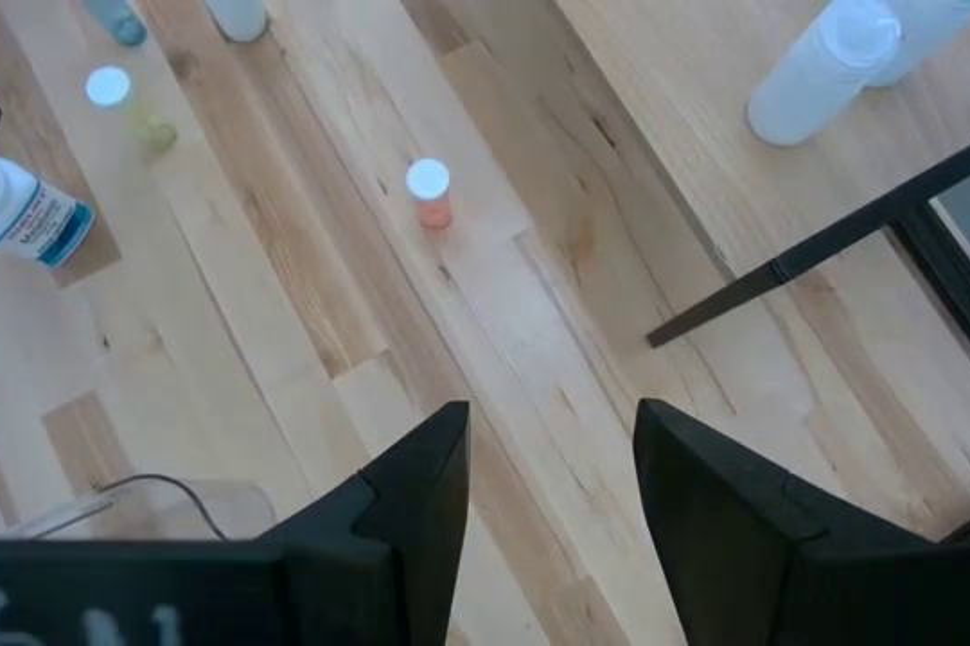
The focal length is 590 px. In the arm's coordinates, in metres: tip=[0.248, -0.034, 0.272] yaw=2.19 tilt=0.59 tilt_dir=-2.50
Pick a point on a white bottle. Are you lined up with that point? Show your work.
White bottle: pixel (845, 45)
Going straight down, the gripper lands at: (517, 454)
Gap right in the picture ~ 0.118 m
Gap up in the picture ~ 0.147 m
Picture right, in the arm's axes = (cos(yaw), sin(yaw)) = (cos(2.19), sin(2.19)) = (-0.580, 0.814)
Picture up, in the arm's axes = (-sin(yaw), cos(yaw)) = (-0.814, -0.580)
Move = gap right * picture right + gap up * picture up = 0.118 * (-0.580, 0.814) + 0.147 * (-0.814, -0.580) = (-0.188, 0.011) m
Goal = tip + move = (0.248, -0.034) + (-0.188, 0.011) = (0.060, -0.023) m
Length of the move = sqrt((-0.188)**2 + 0.011**2) = 0.188 m
Lined up (within 0.02 m)? 0.188 >= 0.02, so no
